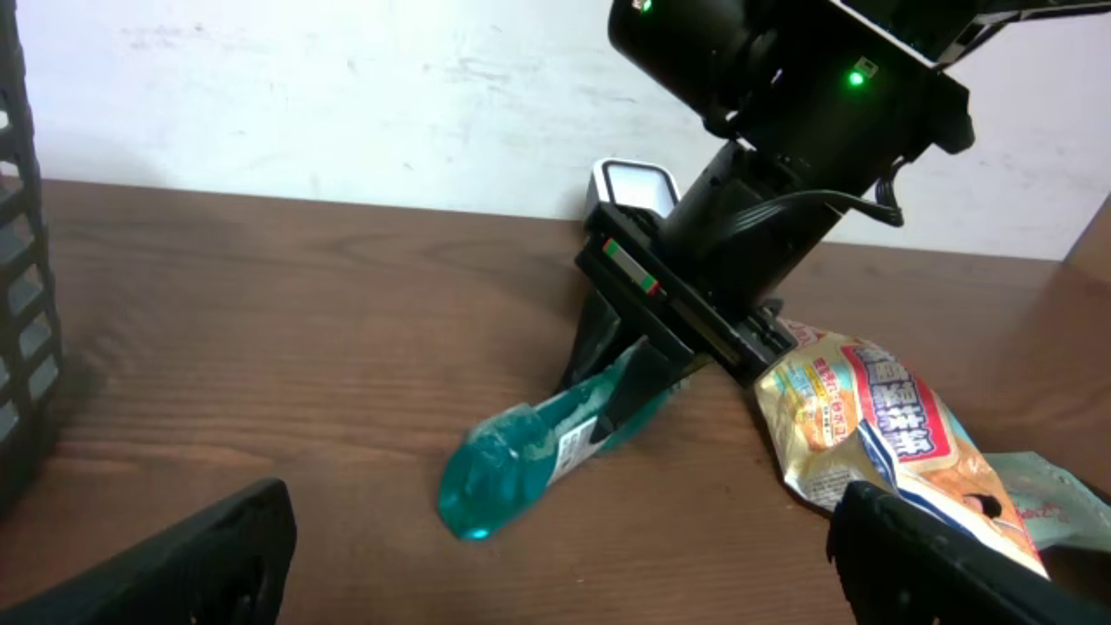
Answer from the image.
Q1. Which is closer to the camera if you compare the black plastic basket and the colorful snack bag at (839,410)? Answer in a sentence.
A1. Pretty sure it's the black plastic basket.

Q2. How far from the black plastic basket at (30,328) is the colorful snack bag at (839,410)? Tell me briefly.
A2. approx 16.4 inches

